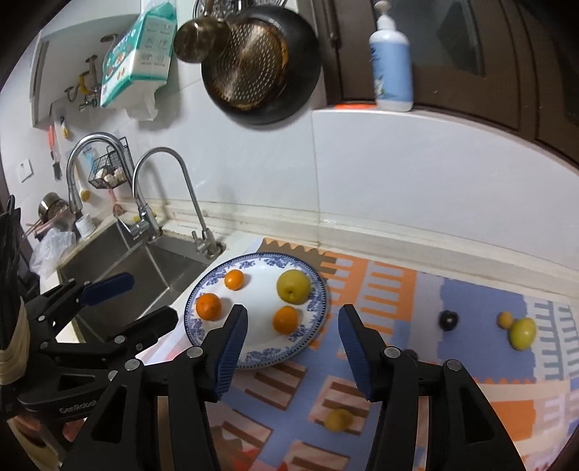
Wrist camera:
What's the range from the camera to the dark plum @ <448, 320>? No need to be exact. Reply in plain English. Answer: The depth of the dark plum @ <448, 320> is 236 mm.
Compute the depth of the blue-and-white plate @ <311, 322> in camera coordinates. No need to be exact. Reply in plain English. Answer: From the lens, the blue-and-white plate @ <311, 322> is about 282 mm away.
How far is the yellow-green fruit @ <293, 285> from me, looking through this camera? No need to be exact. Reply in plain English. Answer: The camera sees the yellow-green fruit @ <293, 285> at a depth of 302 mm.
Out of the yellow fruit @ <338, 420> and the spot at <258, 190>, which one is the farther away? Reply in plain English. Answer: Looking at the yellow fruit @ <338, 420> and the spot at <258, 190>, the one further back is the spot at <258, 190>.
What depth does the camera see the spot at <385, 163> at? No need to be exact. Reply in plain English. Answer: The spot at <385, 163> has a depth from the camera of 303 mm.
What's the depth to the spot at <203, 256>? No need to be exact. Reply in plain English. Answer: From the viewpoint of this photo, the spot at <203, 256> is 480 mm away.
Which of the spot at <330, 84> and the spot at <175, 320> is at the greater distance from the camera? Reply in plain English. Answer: Depth comparison of the spot at <330, 84> and the spot at <175, 320>: the farther is the spot at <330, 84>.
